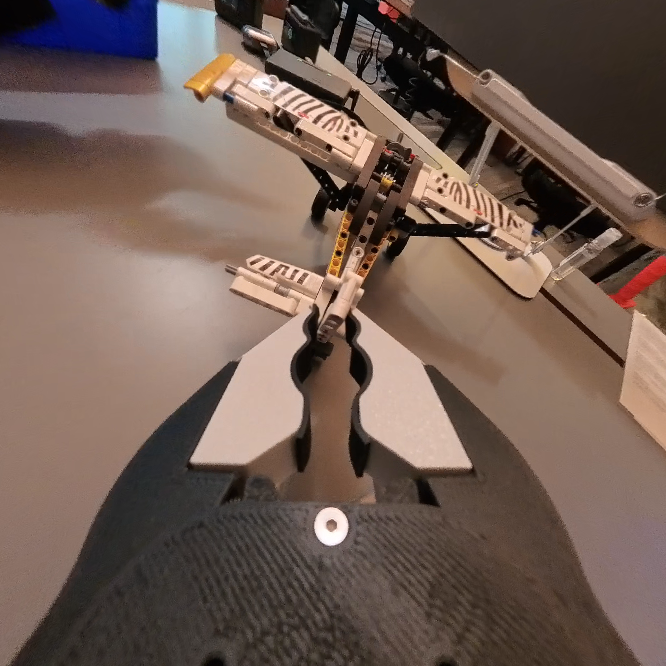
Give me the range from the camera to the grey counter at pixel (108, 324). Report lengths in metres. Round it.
About 0.17 metres

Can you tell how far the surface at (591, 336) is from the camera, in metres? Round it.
About 0.38 metres

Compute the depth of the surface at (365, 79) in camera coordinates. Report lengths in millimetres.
About 2525 millimetres

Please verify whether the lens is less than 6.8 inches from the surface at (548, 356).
No

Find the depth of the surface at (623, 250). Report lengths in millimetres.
About 2733 millimetres

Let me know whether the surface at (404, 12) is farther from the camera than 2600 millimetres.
No

